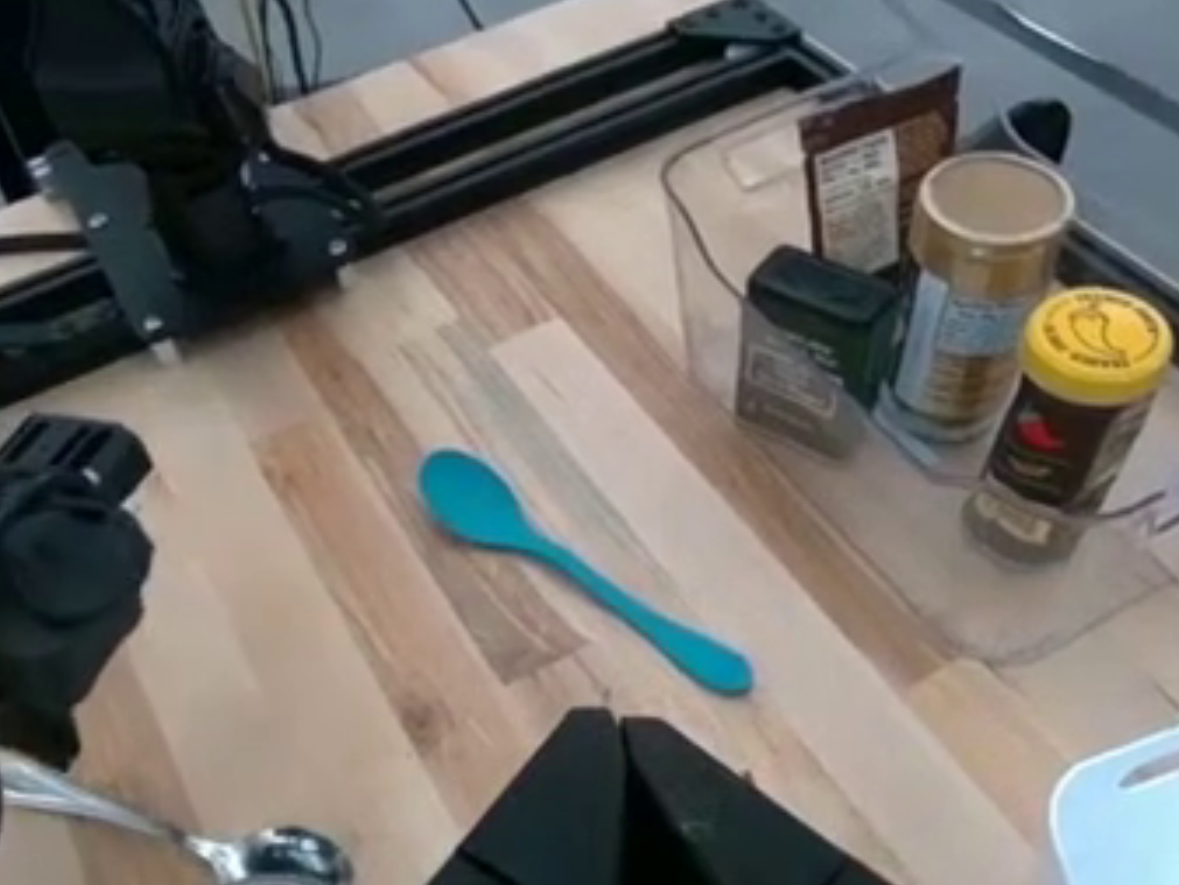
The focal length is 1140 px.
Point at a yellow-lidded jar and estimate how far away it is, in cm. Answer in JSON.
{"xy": [1100, 337], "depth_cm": 39.7}
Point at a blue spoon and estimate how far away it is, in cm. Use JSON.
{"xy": [470, 498], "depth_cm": 51.8}
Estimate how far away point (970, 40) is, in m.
2.40
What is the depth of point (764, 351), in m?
0.49
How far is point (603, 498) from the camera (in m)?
0.52
